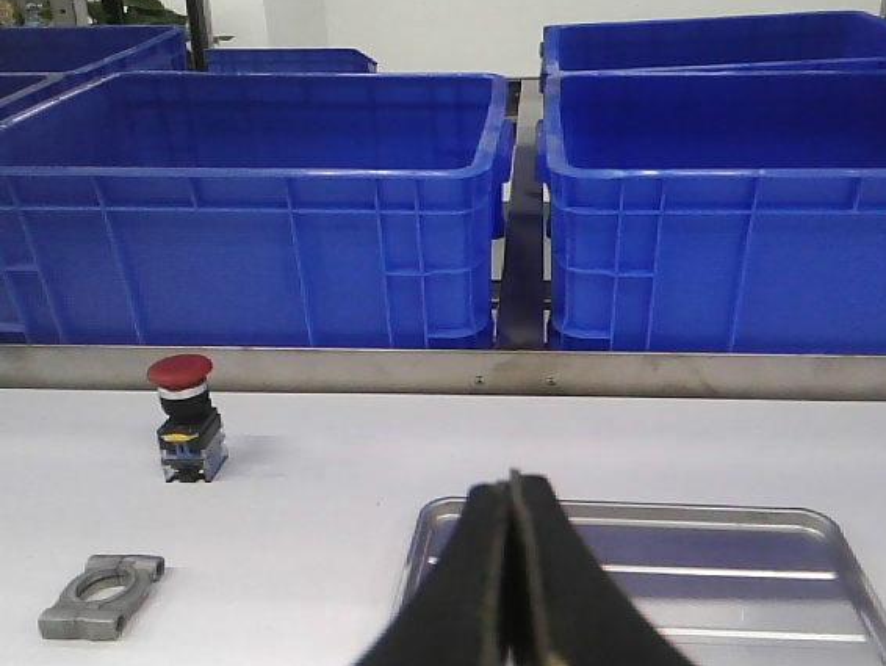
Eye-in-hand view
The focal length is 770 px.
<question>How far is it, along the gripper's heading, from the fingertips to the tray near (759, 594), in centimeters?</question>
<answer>22.4</answer>
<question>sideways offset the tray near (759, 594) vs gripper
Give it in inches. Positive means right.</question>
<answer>5.1</answer>
